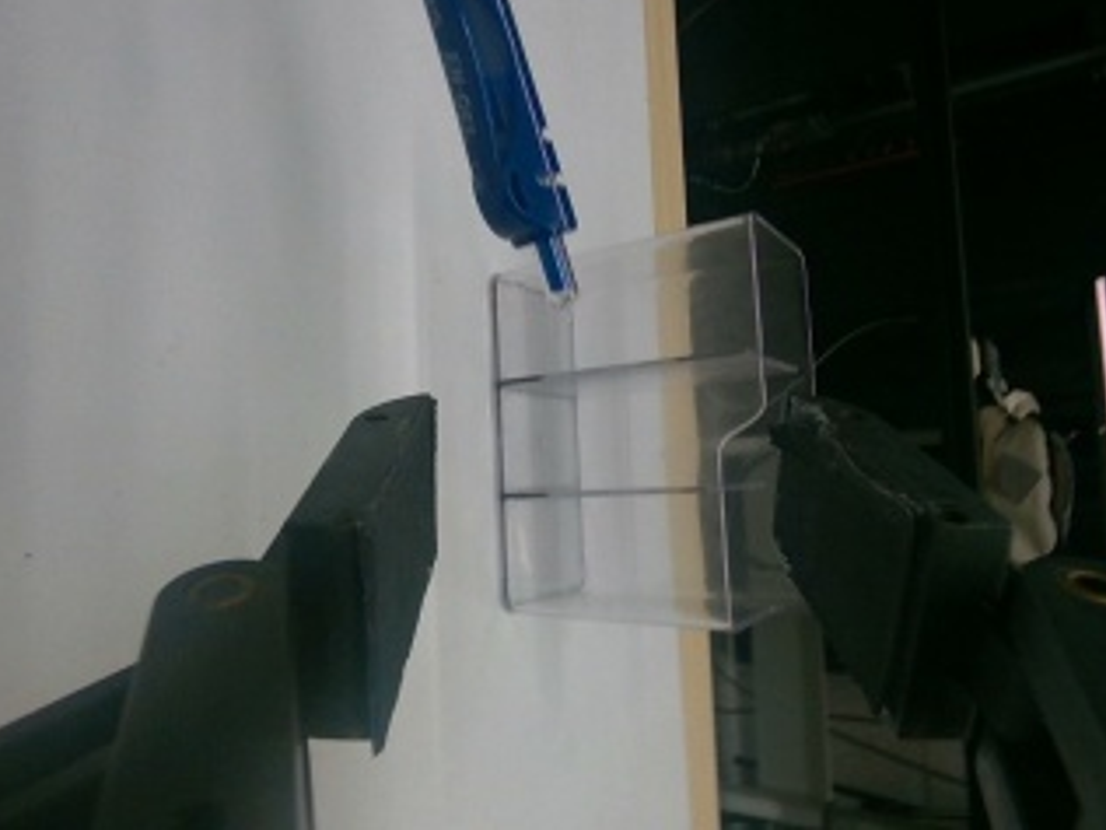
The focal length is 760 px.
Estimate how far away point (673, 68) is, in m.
0.520
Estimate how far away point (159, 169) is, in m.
0.180
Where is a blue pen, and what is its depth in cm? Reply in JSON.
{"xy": [519, 190], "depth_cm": 12.2}
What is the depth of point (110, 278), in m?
0.168
